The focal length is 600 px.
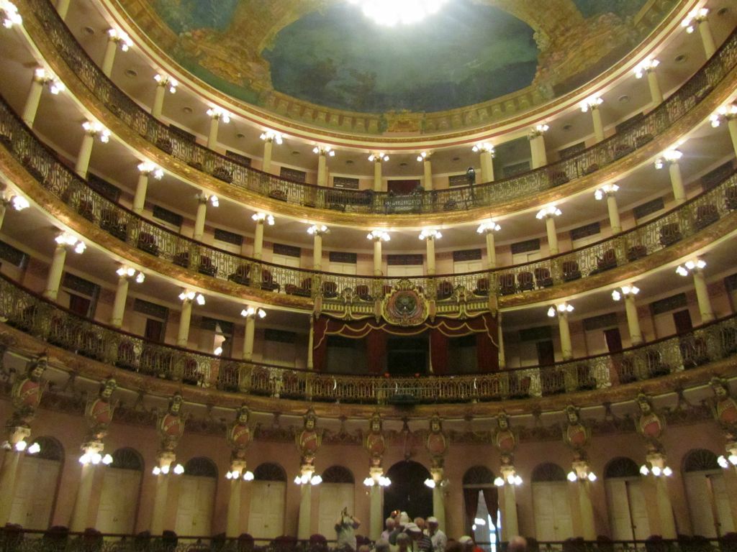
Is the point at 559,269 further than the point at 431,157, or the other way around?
the point at 431,157

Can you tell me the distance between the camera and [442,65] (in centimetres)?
3188

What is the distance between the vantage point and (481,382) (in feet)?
76.6

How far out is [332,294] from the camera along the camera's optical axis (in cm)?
2683

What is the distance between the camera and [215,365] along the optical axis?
22.4 m

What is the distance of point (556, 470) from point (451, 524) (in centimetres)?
461

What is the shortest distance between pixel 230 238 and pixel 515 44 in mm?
16993

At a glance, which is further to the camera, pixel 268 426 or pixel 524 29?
pixel 524 29

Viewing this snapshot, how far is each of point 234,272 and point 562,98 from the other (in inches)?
678

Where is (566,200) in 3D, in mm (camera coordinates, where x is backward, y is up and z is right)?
(-26172, 3265, 8578)

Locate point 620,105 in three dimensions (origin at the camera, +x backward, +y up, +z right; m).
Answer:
(-27.70, 7.86, 11.59)

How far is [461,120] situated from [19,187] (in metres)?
21.8

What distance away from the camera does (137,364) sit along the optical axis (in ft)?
65.9

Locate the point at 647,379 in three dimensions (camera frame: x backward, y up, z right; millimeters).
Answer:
(-19875, -3429, 9195)

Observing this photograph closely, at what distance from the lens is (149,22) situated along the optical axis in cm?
2617

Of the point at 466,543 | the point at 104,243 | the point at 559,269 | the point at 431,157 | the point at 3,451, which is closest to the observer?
the point at 466,543

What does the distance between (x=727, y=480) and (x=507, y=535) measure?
7.75m

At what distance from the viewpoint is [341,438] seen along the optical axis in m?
24.8

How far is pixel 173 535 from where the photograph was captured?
61.8 feet

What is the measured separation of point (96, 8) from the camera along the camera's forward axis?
76.3ft

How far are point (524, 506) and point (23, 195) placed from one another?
2044 cm

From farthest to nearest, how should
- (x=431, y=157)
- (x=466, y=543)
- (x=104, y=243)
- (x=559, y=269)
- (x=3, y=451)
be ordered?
(x=431, y=157)
(x=559, y=269)
(x=104, y=243)
(x=3, y=451)
(x=466, y=543)
